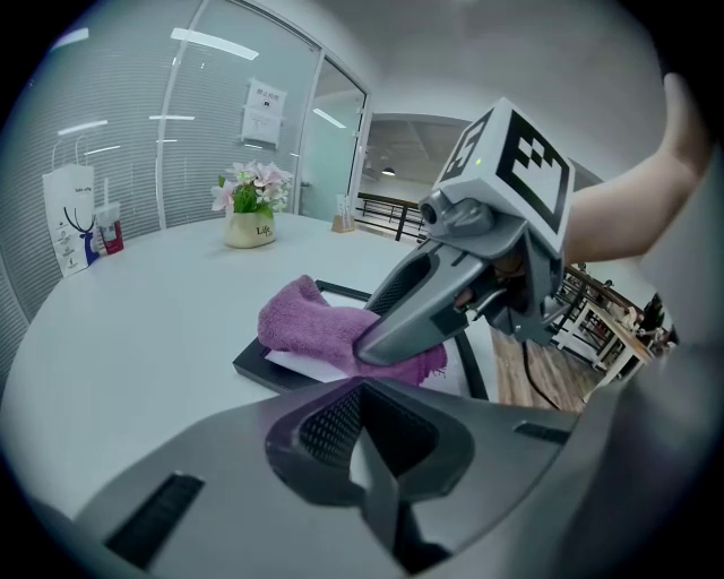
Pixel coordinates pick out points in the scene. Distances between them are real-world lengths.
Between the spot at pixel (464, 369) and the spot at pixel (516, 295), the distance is eighty-five millimetres.
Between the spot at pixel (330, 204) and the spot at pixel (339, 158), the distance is six hundred forty-five millimetres.
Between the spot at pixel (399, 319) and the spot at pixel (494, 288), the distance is seventy-six millimetres.
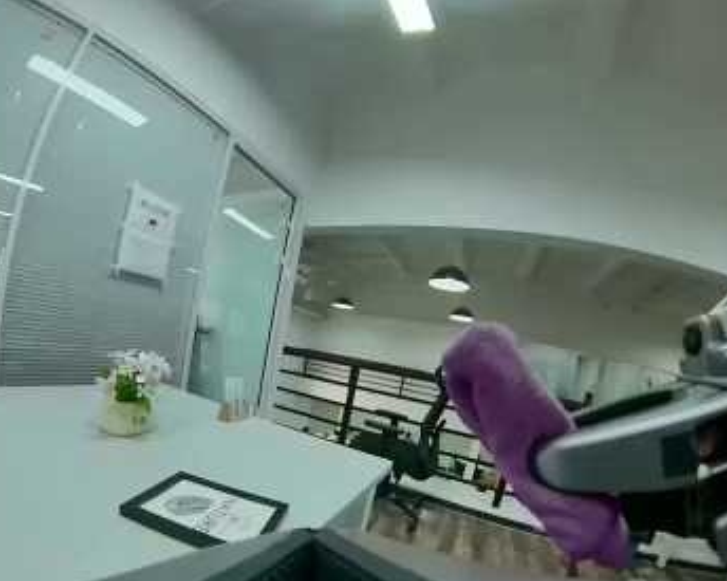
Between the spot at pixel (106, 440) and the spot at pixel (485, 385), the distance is seven hundred twenty-five millimetres.
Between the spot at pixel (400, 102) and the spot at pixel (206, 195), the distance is two thousand one hundred thirty-seven millimetres.
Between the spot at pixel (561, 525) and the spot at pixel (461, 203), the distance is two thousand seven hundred fifty-two millimetres.
